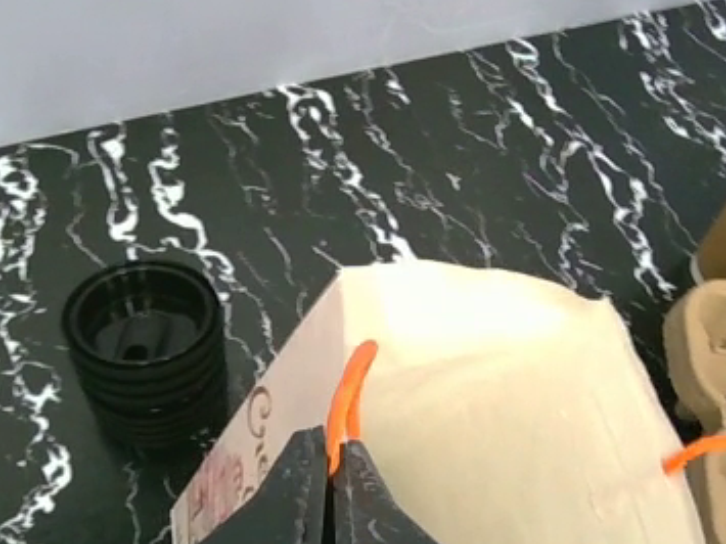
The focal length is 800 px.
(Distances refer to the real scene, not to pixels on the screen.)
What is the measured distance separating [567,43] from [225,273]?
1.323 ft

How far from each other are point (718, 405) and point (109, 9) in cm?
47.8

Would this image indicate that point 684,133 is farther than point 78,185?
Yes

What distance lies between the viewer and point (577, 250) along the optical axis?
25.21 inches

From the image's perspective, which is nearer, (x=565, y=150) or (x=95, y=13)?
(x=95, y=13)

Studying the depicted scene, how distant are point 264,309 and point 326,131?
6.87 inches

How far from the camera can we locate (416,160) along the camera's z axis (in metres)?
0.663

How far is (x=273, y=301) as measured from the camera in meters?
0.572

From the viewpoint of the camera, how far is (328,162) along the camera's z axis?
648 millimetres

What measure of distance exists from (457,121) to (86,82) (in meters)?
0.298

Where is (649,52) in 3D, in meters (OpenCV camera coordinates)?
(0.270, -0.206, 0.779)

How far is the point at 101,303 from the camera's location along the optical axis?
0.467m

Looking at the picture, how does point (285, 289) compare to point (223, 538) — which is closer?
point (223, 538)

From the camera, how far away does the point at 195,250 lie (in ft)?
1.919

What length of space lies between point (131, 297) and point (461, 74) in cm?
38.3

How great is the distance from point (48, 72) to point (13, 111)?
0.139 feet

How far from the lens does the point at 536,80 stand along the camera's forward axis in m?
0.734

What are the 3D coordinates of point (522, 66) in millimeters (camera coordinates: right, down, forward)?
(143, -183, 741)

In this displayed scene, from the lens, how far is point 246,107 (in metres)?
0.664

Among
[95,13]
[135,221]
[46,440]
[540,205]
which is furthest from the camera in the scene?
[540,205]

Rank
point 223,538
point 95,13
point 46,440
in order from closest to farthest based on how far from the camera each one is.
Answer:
point 223,538 < point 46,440 < point 95,13

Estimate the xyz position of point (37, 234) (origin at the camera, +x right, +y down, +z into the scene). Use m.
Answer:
(-0.233, -0.027, 0.571)

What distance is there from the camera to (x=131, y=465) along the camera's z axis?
49.3 cm
